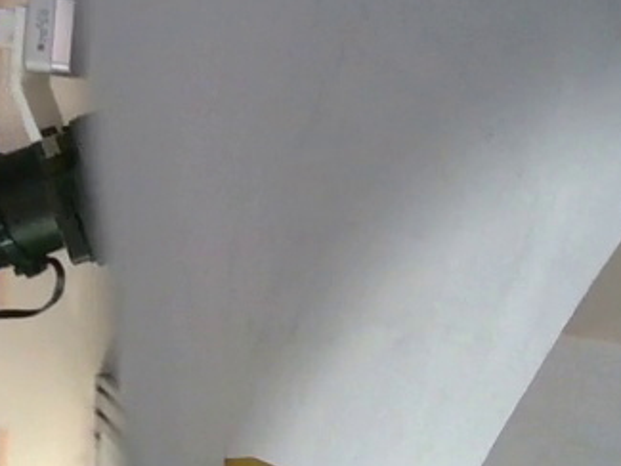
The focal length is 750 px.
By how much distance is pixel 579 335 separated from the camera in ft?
1.118

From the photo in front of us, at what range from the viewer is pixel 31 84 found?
1.136 ft

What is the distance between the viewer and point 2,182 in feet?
1.137

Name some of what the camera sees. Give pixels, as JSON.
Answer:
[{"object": "white paper", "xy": [375, 148]}]

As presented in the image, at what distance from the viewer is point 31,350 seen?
844mm

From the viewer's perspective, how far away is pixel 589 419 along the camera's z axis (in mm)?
339

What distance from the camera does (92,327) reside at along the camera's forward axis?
884 mm

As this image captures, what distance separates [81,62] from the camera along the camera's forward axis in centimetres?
35.3

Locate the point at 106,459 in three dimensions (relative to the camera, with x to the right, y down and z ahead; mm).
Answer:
(-248, 274, 887)

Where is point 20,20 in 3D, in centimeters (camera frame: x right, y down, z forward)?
(-13.7, -10.1, 34.0)

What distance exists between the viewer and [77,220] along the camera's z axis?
33.6 cm
